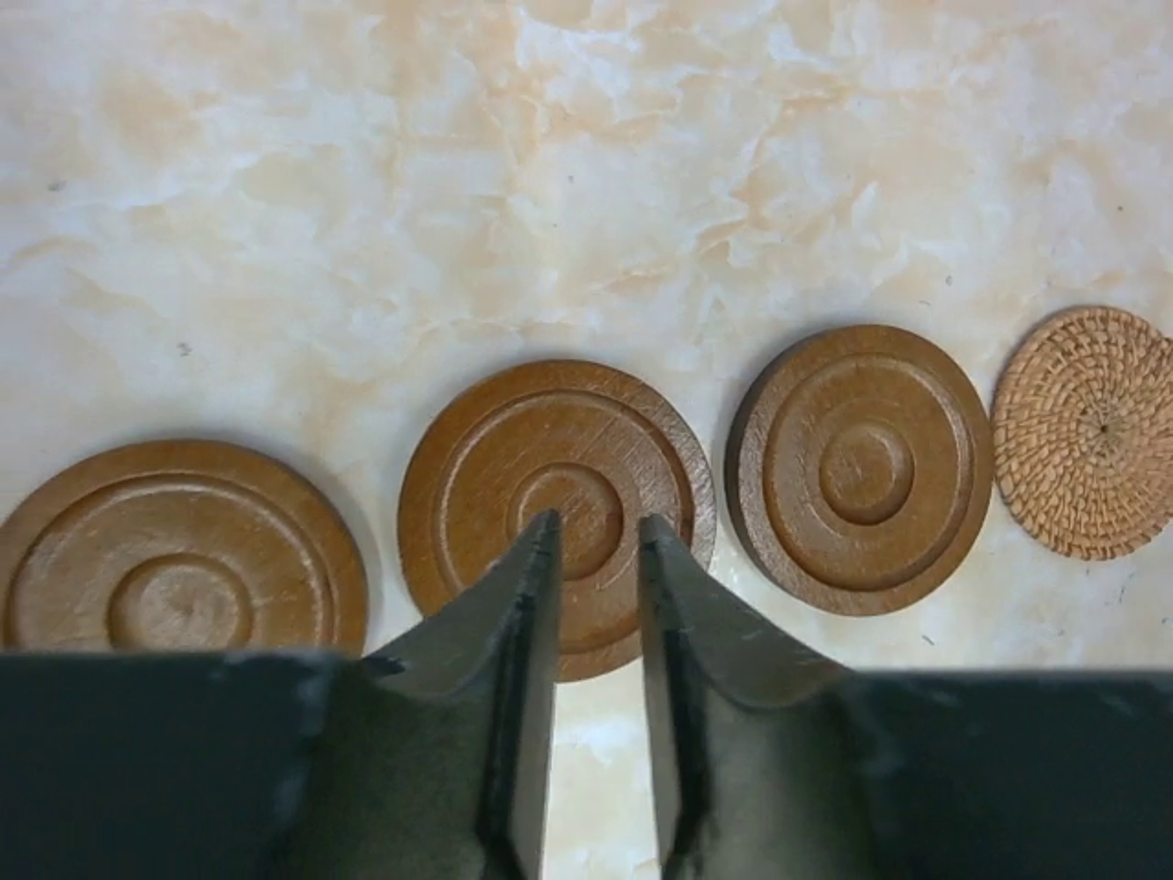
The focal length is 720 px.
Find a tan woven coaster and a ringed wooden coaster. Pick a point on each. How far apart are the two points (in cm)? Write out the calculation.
Tan woven coaster: pixel (1085, 389), depth: about 29.7 cm
Ringed wooden coaster: pixel (189, 545), depth: about 21.7 cm
Difference in the image plane: about 33.4 cm
Depth difference = 29.7 - 21.7 = 8.0 cm
Straight-line distance = sqrt(difference in the image plane^2 + depth difference^2) = sqrt(33.4^2 + 8.0^2) = 34.3 cm
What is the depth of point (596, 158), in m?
0.25
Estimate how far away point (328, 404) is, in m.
0.23
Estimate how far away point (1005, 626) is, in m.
0.30
